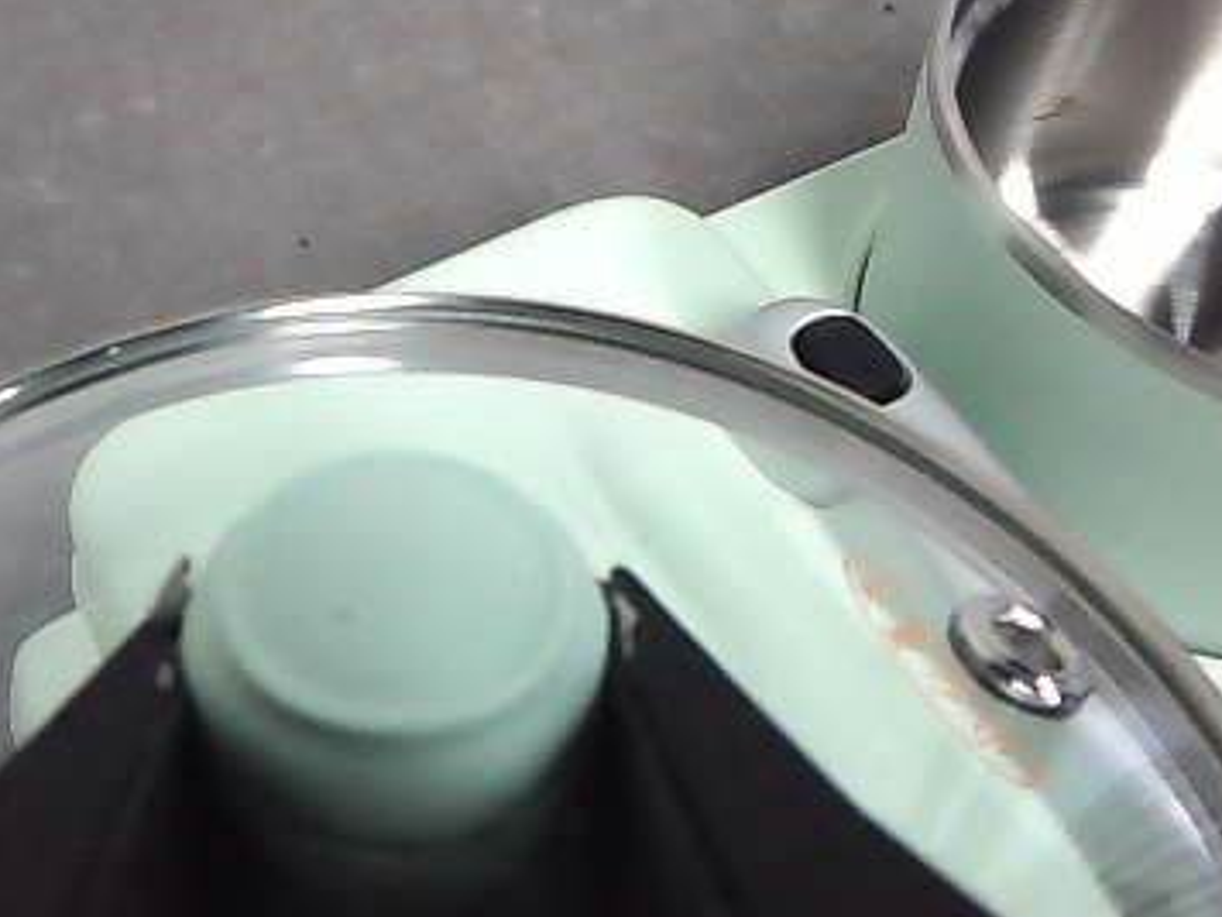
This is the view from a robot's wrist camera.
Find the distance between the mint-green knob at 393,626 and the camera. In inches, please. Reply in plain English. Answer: The mint-green knob at 393,626 appears at a camera distance of 4.1 inches.
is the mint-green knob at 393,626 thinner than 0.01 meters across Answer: nope
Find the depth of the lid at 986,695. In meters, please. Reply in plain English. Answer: Seen from the camera, the lid at 986,695 lies at a depth of 0.167 meters.
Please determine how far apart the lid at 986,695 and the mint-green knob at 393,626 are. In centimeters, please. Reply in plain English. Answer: Measured point to point, the lid at 986,695 and the mint-green knob at 393,626 are 9.1 centimeters apart.
